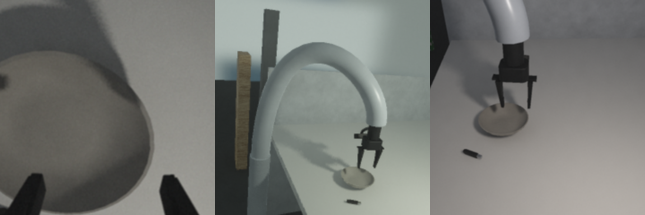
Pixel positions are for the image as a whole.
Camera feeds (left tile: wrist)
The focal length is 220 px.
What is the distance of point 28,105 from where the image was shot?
0.535 feet

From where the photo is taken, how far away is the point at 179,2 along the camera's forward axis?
0.446 ft

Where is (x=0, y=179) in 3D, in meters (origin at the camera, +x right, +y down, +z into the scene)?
(-0.093, 0.062, 0.169)

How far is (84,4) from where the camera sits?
0.448 ft

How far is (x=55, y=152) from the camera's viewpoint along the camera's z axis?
183 millimetres

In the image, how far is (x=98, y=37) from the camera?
0.147 meters

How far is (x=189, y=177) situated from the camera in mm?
204

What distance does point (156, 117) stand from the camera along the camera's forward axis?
0.571 feet

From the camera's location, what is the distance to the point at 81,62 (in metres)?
0.124

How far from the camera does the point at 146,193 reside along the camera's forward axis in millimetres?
212
